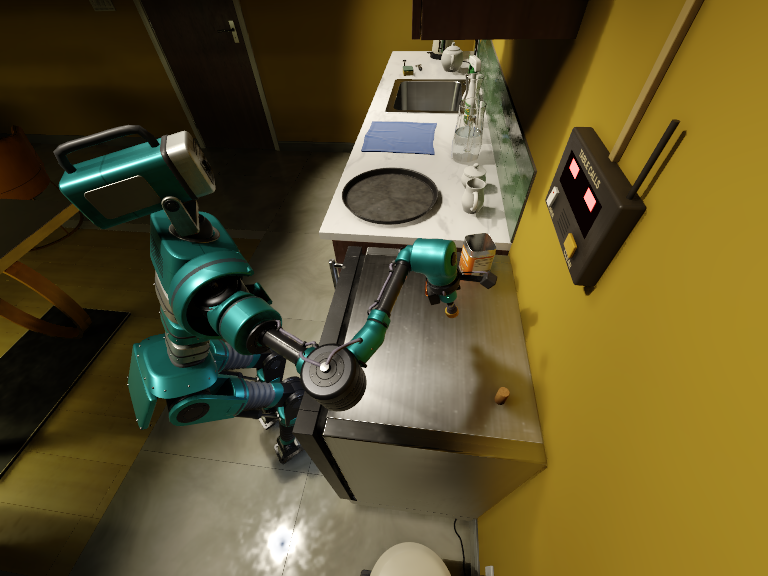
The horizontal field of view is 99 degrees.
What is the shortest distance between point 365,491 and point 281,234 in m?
1.95

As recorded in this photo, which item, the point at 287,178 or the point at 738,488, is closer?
the point at 738,488

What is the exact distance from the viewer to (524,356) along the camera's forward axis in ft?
2.60

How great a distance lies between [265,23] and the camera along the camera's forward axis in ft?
8.75

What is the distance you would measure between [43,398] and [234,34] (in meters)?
2.93

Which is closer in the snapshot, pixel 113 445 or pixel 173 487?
pixel 173 487

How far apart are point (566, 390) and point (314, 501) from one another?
1209 millimetres

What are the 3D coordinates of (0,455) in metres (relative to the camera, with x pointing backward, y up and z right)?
(-1.504, -0.768, -1.758)

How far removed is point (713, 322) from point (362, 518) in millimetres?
1402

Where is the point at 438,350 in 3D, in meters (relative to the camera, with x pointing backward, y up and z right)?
(-0.812, -0.155, 0.135)

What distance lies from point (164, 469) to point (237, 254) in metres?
1.35

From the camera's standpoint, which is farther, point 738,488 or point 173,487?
point 173,487

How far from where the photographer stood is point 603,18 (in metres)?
0.56

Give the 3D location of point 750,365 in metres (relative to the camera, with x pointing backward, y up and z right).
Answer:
(-0.270, -0.064, 0.302)

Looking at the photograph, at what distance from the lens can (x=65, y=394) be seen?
1700mm

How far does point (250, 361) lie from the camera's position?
1.22 metres

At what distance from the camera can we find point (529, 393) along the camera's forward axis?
0.73m

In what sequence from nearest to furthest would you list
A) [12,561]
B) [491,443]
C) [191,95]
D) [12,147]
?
1. [491,443]
2. [12,561]
3. [12,147]
4. [191,95]

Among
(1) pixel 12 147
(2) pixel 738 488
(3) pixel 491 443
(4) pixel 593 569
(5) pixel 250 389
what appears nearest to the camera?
(2) pixel 738 488

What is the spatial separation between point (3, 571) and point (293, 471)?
3.601 feet

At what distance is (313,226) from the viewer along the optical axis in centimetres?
258.4

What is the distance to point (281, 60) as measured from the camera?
284.9 centimetres

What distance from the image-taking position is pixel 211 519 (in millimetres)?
1330
